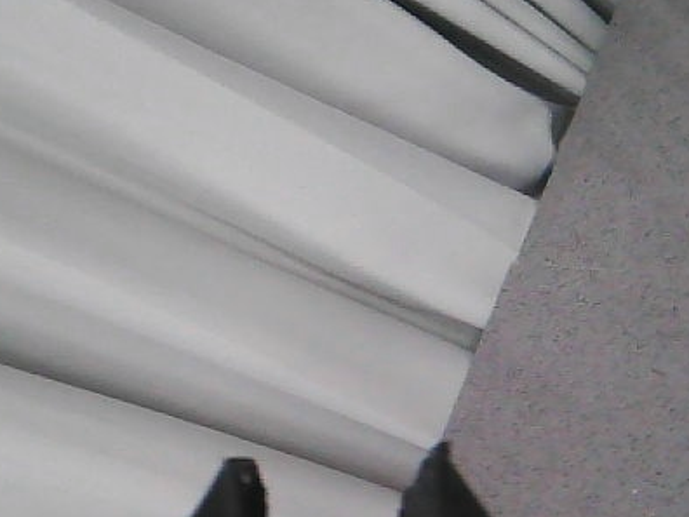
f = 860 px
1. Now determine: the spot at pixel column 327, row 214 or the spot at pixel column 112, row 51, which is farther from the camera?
the spot at pixel column 327, row 214
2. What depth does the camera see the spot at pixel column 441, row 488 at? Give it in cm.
10.2 centimeters
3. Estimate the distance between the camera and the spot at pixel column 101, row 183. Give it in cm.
59.5 centimeters
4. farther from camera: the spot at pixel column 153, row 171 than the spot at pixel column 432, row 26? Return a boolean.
false
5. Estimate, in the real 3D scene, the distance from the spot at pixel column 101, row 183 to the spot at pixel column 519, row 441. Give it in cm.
36.2 centimeters
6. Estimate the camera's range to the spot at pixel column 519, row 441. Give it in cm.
65.5 centimeters
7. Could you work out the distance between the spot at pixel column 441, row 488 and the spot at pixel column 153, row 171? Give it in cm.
53.4 centimeters
